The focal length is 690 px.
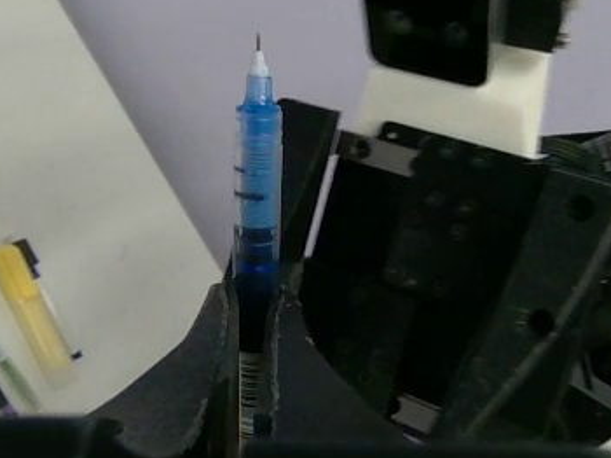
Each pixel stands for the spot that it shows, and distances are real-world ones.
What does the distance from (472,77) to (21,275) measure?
1.353 ft

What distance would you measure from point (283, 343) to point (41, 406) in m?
0.45

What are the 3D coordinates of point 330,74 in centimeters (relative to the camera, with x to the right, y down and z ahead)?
(2.6, -15.8, 69.9)

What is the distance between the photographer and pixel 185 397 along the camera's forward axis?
85 millimetres

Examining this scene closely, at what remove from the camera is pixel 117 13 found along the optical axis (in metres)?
0.75

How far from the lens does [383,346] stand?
0.704 ft

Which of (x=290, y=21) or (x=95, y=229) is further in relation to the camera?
(x=290, y=21)

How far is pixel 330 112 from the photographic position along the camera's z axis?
0.21 meters

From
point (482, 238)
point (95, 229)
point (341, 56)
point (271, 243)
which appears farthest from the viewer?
point (341, 56)

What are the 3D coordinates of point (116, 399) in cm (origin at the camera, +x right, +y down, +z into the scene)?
(-2.4, 2.1, 8.5)

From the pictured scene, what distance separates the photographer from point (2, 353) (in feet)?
1.60

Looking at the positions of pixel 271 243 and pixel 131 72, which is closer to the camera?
pixel 271 243

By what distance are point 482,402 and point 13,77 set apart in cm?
57.5

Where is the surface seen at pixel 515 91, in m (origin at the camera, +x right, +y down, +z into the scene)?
(0.064, -0.042, 0.209)

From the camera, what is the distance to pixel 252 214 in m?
0.14

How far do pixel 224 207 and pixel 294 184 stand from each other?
591mm

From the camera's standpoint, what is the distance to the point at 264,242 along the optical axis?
0.14m

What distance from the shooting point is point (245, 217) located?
0.460 feet

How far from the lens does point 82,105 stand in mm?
681

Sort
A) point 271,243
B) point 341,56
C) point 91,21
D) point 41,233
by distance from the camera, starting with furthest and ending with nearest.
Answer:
point 91,21, point 341,56, point 41,233, point 271,243

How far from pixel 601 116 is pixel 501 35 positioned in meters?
0.49

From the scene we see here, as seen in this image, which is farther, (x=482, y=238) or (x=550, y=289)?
(x=482, y=238)

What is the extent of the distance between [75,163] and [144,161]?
3.91 inches
